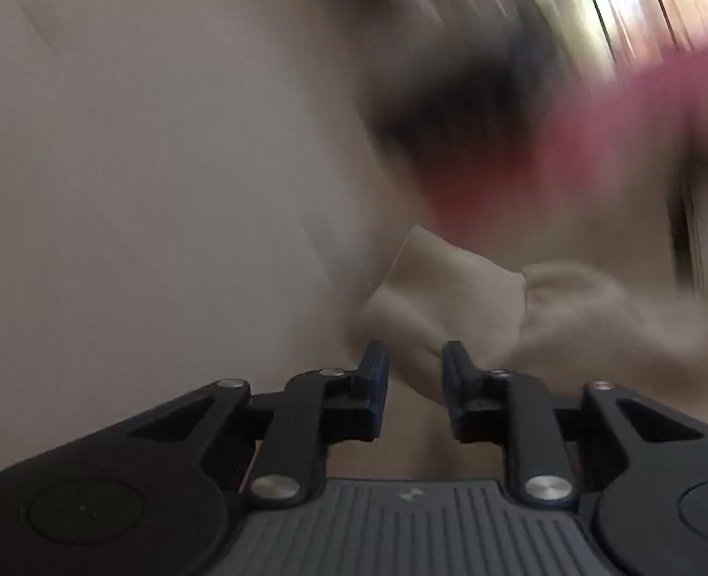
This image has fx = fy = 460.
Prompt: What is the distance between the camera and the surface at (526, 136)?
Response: 20.3in

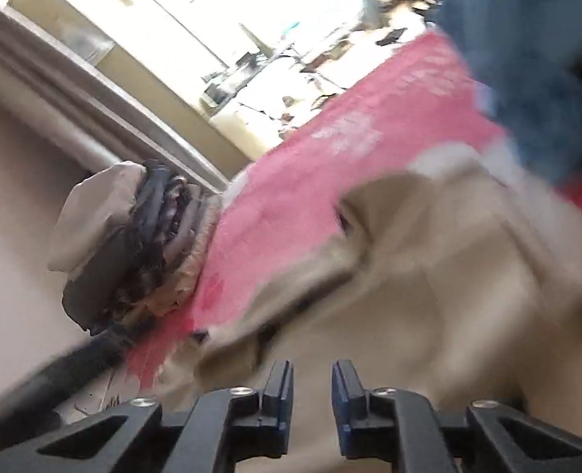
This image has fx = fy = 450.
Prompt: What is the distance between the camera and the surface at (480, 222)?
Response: 10.3in

